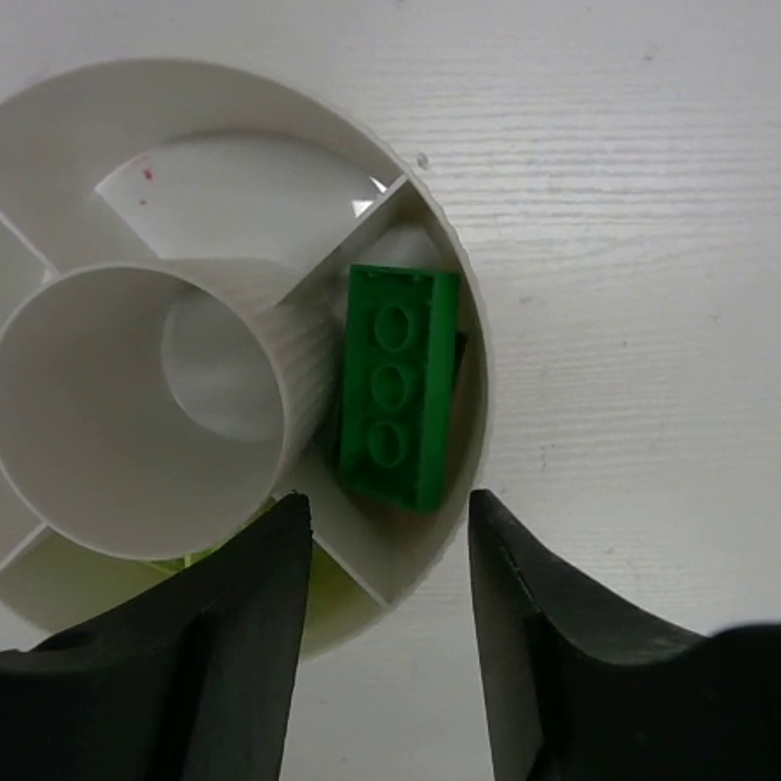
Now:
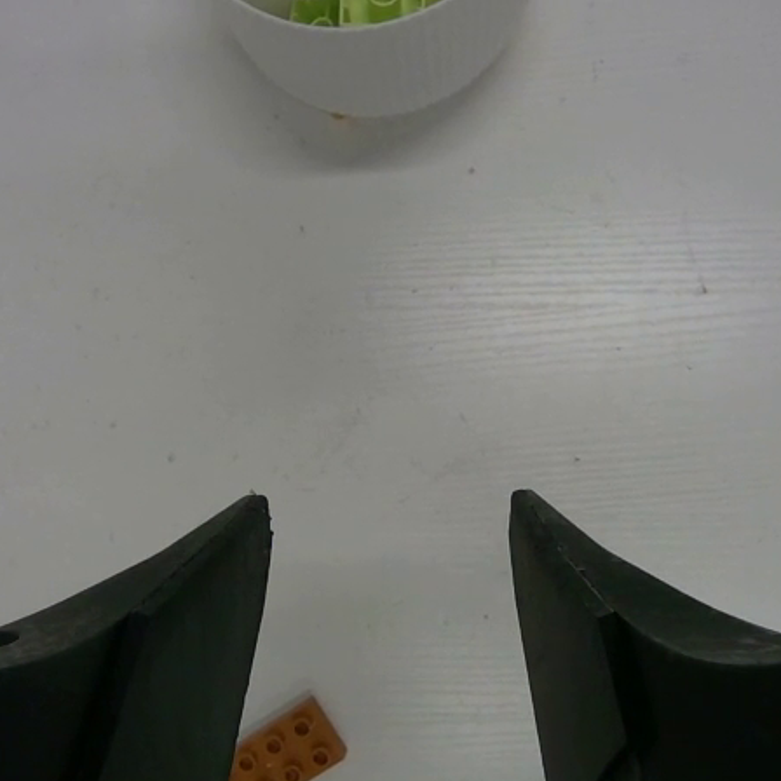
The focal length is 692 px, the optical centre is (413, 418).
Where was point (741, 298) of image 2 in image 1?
hidden
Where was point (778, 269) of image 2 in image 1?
hidden
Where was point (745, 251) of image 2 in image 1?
hidden
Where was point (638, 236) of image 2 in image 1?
hidden
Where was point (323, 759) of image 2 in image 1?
out of view
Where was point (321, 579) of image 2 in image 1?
out of view
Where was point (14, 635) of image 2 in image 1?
on the gripper
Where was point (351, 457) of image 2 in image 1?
out of view
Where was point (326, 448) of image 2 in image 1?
out of view
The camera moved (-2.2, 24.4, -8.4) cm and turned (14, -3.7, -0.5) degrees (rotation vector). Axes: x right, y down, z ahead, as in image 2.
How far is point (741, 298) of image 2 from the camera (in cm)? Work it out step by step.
Match in image 1: hidden, so can't triangulate
Depth by eye ≈ 32.1 cm
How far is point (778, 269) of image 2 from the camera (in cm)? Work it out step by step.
Match in image 1: hidden, so can't triangulate
Depth by eye ≈ 32.1 cm
